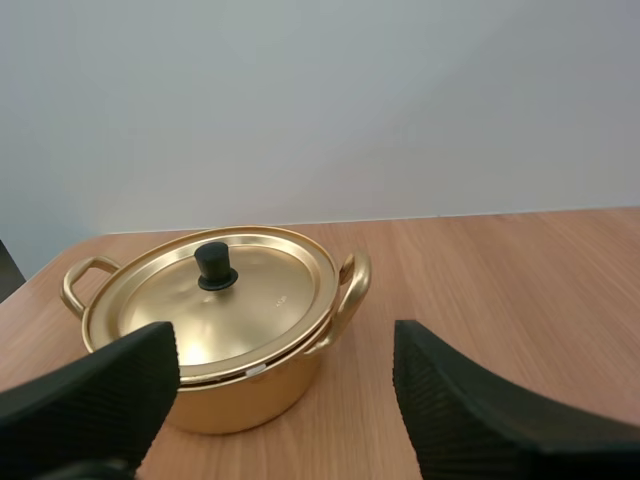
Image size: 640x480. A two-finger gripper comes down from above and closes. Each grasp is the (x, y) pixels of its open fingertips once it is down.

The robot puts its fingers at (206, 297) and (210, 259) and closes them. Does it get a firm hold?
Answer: Yes

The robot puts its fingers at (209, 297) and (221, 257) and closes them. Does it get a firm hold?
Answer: Yes

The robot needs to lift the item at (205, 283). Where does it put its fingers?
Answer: [[172, 278], [260, 275]]

